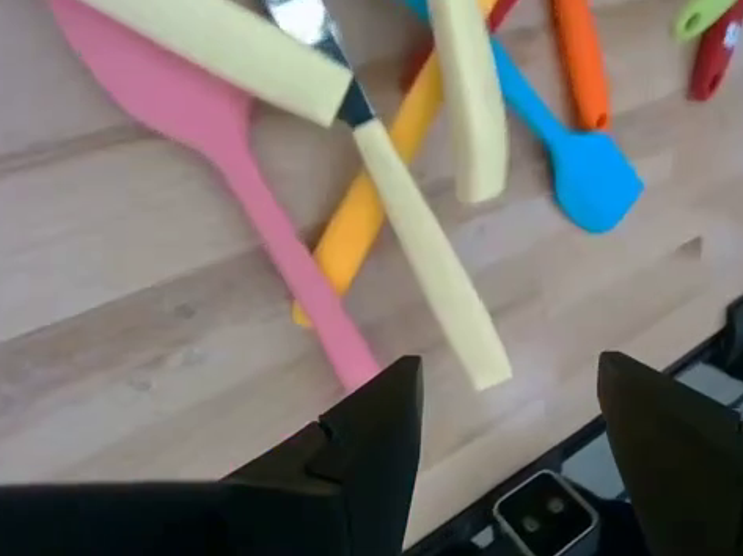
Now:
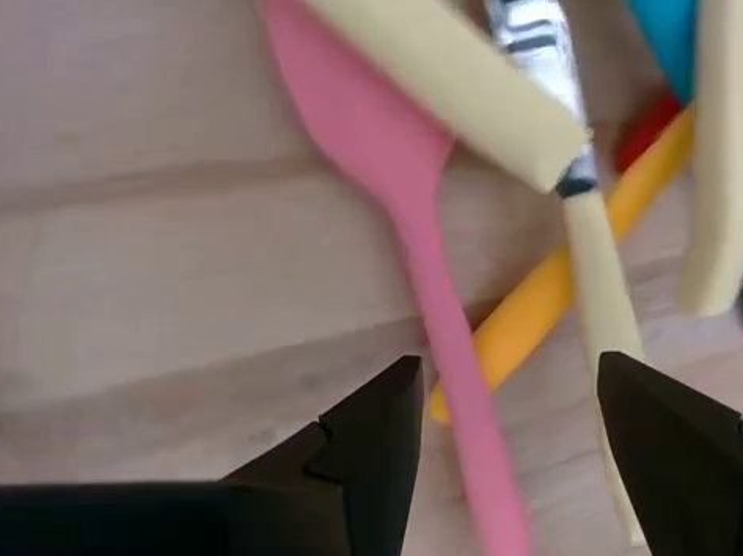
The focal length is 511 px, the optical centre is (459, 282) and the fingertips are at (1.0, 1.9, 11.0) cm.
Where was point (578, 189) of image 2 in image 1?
[361, 120]
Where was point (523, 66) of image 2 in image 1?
[279, 23]
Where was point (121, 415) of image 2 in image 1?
[20, 363]
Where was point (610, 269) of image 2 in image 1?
[405, 182]
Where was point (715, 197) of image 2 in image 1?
[459, 106]
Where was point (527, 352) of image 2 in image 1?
[360, 261]
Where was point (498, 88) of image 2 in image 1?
[262, 45]
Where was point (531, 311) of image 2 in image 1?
[355, 227]
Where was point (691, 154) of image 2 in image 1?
[441, 78]
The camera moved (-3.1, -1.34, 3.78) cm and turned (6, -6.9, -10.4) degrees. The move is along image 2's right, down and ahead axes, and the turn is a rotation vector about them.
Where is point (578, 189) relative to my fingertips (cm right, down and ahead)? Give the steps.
Same point in image 1: (361, 120)
Lens distortion: small
Corrected for the turn = (361, 120) rotated by (-6, 6.9, 10.4) degrees = (450, 170)
Disparity in x = 450 - 578 = -128 px
Pixels from centre = 450 - 459 = -9 px
Depth = (focal length * move right - pixels from centre * move ahead) / disparity = (511 * (-3.1) - (-9) * 3.78) / (-128) = (-1584.1 - (-34.02)) / (-128) = -1550.08 / (-128) = 12.1 cm
Right of the camera = (x - centre x) * depth / focal length = (578 - 459) * 12.1 / 511 = 2.8 cm
Down from the camera = (y - centre y) * depth / focal length = (189 - 282) * 12.1 / 511 = -2.2 cm
From the fingertips = (right, down, depth) - fingertips = (2.8, -2.2, 12.1) - (1.0, 1.9, 11.0) = (1.8, -4.1, 1.1) cm
Between the fingers? no
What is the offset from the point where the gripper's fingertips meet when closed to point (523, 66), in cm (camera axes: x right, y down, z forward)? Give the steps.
Same point in image 1: (279, 23)
Lens distortion: small
Corrected for the turn = (279, 23) rotated by (-6, 6.9, 10.4) degrees = (393, 73)
Disparity in x = 393 - 523 = -130 px
Pixels from centre = 393 - 459 = -66 px
Depth = (focal length * move right - pixels from centre * move ahead) / disparity = (511 * (-3.1) - (-66) * 3.78) / (-130) = (-1584.1 - (-249.48)) / (-130) = -1334.62 / (-130) = 10.3 cm
Right of the camera = (x - centre x) * depth / focal length = (523 - 459) * 10.3 / 511 = 1.3 cm
Down from the camera = (y - centre y) * depth / focal length = (66 - 282) * 10.3 / 511 = -4.4 cm
From the fingertips = (right, down, depth) - fingertips = (1.3, -4.4, 10.3) - (1.0, 1.9, 11.0) = (0.3, -6.3, -0.7) cm
Between the fingers? no
